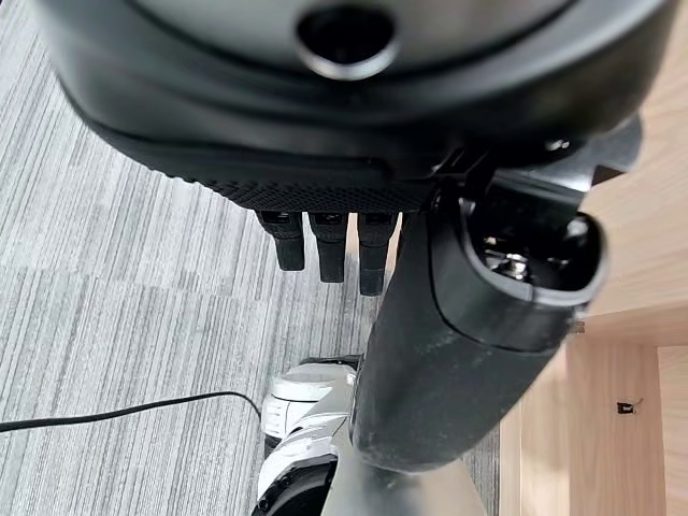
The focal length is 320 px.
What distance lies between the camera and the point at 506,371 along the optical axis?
0.06 metres

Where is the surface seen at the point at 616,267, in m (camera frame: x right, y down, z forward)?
(0.318, -0.006, 0.406)

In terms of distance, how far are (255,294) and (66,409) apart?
1.226 feet

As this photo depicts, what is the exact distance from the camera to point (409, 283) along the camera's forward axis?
0.06m

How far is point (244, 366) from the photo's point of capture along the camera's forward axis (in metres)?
0.64

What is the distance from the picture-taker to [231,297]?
655 mm

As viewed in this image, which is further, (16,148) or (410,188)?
(16,148)

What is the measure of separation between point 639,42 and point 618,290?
51.6 centimetres

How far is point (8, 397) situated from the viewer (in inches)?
21.74

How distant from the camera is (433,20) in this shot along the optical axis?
41 mm

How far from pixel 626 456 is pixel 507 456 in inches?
10.12

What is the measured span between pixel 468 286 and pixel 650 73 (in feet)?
0.14

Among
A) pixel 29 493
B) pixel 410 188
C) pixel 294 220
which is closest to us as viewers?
pixel 410 188

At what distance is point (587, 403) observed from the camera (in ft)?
2.21

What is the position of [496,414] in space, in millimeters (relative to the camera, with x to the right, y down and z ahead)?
(29, 30, 70)

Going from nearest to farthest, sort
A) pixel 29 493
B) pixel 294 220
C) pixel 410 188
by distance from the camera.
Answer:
1. pixel 410 188
2. pixel 294 220
3. pixel 29 493

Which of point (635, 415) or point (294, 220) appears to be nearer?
point (294, 220)

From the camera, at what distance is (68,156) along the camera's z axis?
649mm

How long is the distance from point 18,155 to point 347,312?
72.6 cm

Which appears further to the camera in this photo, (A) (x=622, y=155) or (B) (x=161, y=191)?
(B) (x=161, y=191)

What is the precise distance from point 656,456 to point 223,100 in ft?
3.29

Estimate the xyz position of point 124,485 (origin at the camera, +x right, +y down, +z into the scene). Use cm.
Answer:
(-41.3, 37.2, 56.4)

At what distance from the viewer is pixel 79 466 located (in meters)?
0.56
